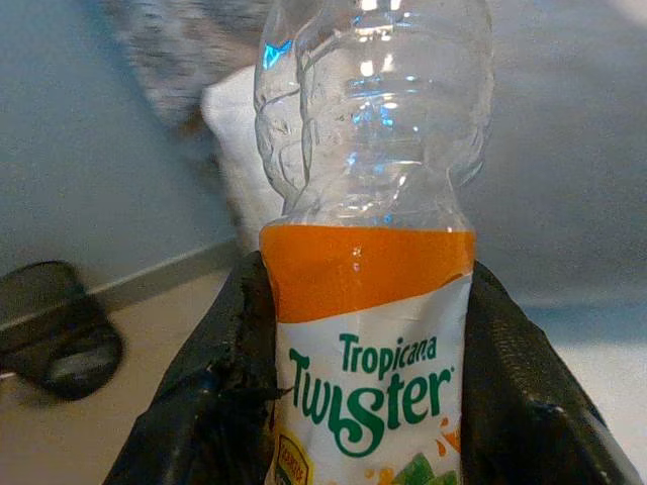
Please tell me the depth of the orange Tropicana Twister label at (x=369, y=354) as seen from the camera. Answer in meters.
0.061
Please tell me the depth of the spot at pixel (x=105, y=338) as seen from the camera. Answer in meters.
0.967
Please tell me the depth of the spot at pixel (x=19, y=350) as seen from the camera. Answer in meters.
0.939
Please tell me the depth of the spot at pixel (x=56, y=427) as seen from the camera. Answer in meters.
0.882
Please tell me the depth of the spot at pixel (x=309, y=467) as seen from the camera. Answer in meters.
0.064
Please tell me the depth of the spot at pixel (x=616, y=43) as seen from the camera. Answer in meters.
0.256
